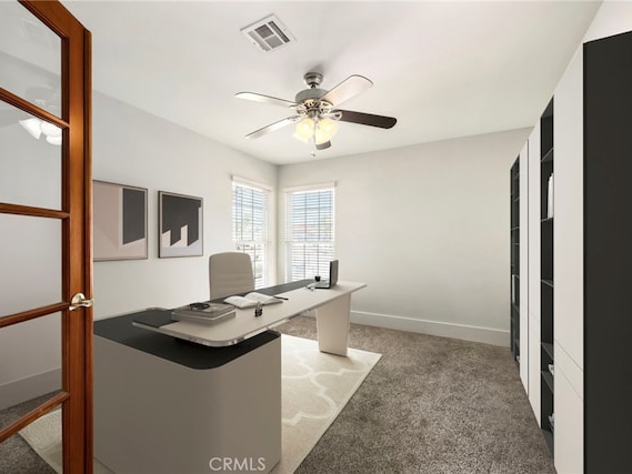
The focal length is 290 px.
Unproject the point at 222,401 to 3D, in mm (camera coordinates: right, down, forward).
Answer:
(-417, 730, 1260)

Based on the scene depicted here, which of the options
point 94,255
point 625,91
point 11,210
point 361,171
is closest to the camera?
point 11,210

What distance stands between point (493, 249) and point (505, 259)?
0.17 meters

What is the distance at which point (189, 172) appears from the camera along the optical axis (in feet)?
11.4

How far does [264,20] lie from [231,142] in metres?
2.37

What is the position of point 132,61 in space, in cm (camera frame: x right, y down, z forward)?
(-138, -132, 211)

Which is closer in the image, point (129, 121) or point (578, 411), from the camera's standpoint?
point (578, 411)

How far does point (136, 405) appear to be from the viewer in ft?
4.64

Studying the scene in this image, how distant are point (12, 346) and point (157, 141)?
265 centimetres

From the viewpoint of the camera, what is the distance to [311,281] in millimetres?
3250

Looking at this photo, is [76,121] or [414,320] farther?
[414,320]

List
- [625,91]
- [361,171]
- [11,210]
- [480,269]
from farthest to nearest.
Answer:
[361,171] > [480,269] > [625,91] > [11,210]

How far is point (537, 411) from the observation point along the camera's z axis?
80.6 inches

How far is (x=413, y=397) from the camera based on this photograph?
93.7 inches

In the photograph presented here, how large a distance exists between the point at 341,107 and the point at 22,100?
249 cm

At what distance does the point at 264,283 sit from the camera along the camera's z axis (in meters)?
4.93

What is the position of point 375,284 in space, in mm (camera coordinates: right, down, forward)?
(894, 721, 4378)

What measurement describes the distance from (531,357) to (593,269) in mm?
1373

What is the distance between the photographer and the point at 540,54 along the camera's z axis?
6.98ft

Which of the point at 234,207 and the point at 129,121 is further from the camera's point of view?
the point at 234,207

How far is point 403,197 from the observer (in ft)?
13.8

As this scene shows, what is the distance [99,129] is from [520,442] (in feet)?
13.3

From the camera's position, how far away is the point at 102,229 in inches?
102
